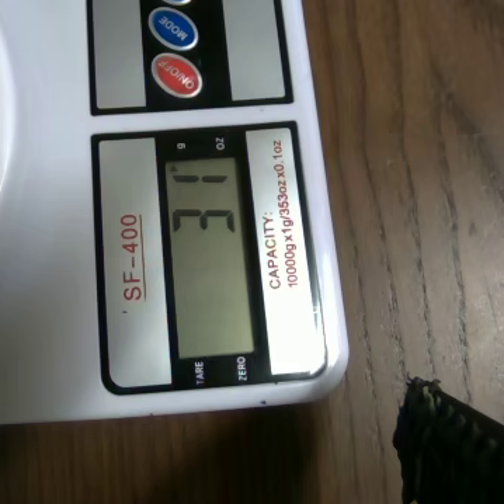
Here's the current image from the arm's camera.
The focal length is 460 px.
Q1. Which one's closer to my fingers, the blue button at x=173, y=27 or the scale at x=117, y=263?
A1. scale

